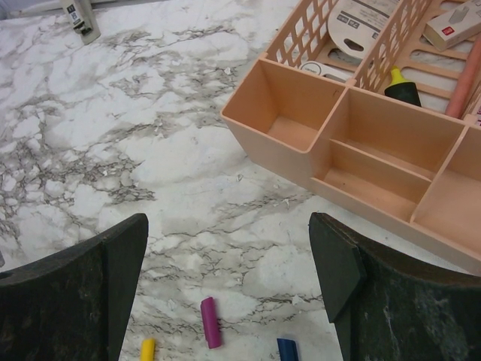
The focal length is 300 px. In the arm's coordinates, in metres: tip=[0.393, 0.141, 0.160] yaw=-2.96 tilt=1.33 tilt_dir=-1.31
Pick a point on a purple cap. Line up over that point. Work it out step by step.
Purple cap: pixel (207, 304)
Spot straight below the gripper: (281, 264)
Offset right in the picture ≈ -0.069 m
Offset up in the picture ≈ -0.033 m
Picture right, in the arm's axes = (cos(yaw), sin(yaw)) = (cos(-2.96), sin(-2.96)) = (-0.984, -0.181)
Picture up, in the arm's axes = (-sin(yaw), cos(yaw)) = (0.181, -0.984)
Move = offset right · picture right + offset up · picture up = -0.069 · (-0.984, -0.181) + (-0.033) · (0.181, -0.984) = (0.062, 0.045) m
Target = tip + move = (0.393, 0.141) + (0.062, 0.045) = (0.455, 0.186) m
Length of the move = √(0.062² + 0.045²) = 0.077 m
Lined up already (within 0.02 m)? 0.077 ≥ 0.02, so no
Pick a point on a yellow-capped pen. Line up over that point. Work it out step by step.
Yellow-capped pen: pixel (147, 347)
Spot straight below the gripper: (281, 264)
Offset right in the picture ≈ -0.130 m
Offset up in the picture ≈ -0.070 m
Picture right, in the arm's axes = (cos(yaw), sin(yaw)) = (cos(-2.96), sin(-2.96)) = (-0.984, -0.181)
Picture up, in the arm's axes = (-sin(yaw), cos(yaw)) = (0.181, -0.984)
Move = offset right · picture right + offset up · picture up = -0.130 · (-0.984, -0.181) + (-0.070) · (0.181, -0.984) = (0.115, 0.092) m
Target = tip + move = (0.393, 0.141) + (0.115, 0.092) = (0.508, 0.233) m
Length of the move = √(0.115² + 0.092²) = 0.147 m
Lined up already (within 0.02 m)? 0.147 ≥ 0.02, so no
